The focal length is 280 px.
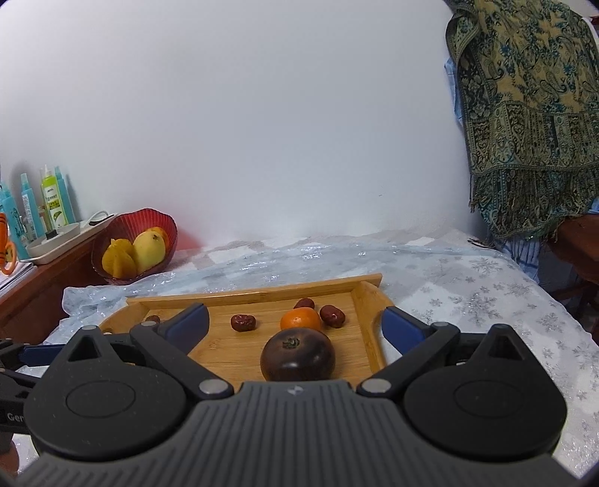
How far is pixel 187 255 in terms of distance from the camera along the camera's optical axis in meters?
0.643

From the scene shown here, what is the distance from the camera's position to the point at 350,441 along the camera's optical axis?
0.040 metres

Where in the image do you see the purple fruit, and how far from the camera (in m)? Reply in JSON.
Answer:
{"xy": [297, 354], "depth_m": 0.213}

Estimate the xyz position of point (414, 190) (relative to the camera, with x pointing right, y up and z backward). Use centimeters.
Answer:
(28.0, 11.9, -61.8)

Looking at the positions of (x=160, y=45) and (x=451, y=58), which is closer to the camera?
(x=451, y=58)

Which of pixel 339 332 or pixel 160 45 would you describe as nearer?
pixel 339 332

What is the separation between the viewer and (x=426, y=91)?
20.78 inches

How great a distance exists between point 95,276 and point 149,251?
0.643 ft

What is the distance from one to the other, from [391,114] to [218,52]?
426 mm

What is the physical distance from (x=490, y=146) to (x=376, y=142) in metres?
0.263

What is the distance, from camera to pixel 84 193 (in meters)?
0.680

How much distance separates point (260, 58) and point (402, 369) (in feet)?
2.139

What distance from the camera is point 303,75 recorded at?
1.774ft

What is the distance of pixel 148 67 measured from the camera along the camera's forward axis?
538 mm

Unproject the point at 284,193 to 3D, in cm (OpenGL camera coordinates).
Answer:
(-3.0, 10.9, -64.7)

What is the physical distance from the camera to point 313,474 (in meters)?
0.033

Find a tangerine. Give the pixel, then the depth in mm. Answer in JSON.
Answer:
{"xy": [300, 319], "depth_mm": 270}

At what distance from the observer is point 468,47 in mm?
428

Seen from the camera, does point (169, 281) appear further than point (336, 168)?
No
